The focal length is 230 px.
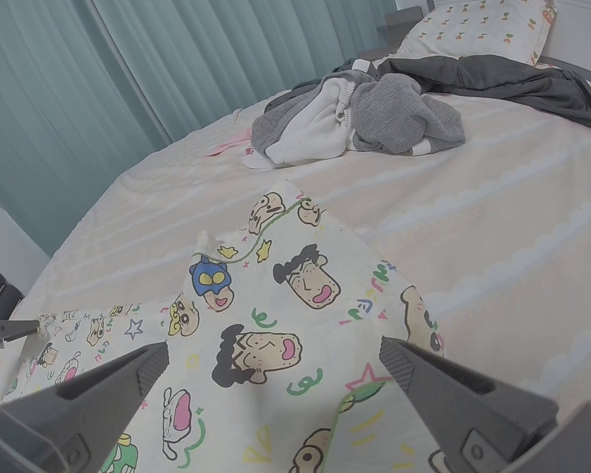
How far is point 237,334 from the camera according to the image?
0.152 meters

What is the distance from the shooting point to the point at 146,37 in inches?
31.48

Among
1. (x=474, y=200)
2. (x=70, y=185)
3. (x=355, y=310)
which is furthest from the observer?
(x=70, y=185)

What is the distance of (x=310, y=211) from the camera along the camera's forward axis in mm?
217

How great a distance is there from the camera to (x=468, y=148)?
232mm

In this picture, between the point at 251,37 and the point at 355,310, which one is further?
the point at 251,37

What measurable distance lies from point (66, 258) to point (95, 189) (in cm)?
115.9

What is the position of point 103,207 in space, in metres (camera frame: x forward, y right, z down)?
(0.656, -0.708, -0.109)

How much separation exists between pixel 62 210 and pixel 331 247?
2108 mm

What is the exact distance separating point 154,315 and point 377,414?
21.5 cm

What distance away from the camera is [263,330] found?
0.494 feet

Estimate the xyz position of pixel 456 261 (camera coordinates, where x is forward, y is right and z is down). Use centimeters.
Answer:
(15.1, 12.0, 1.8)

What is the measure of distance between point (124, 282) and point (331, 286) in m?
0.285

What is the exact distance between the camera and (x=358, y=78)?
0.276m

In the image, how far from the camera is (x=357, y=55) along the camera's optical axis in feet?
3.981

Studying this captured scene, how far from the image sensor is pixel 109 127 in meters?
1.019

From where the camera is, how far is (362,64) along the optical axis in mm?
294

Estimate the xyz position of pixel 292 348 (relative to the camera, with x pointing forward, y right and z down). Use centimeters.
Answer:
(13.7, -0.1, 7.2)

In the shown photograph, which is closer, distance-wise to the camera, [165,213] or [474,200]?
[474,200]

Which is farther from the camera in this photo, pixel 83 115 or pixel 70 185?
pixel 70 185

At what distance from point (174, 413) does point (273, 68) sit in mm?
1473

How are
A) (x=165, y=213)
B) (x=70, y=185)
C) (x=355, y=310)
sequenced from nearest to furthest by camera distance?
(x=355, y=310) < (x=165, y=213) < (x=70, y=185)

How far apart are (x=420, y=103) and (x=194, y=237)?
32.9cm
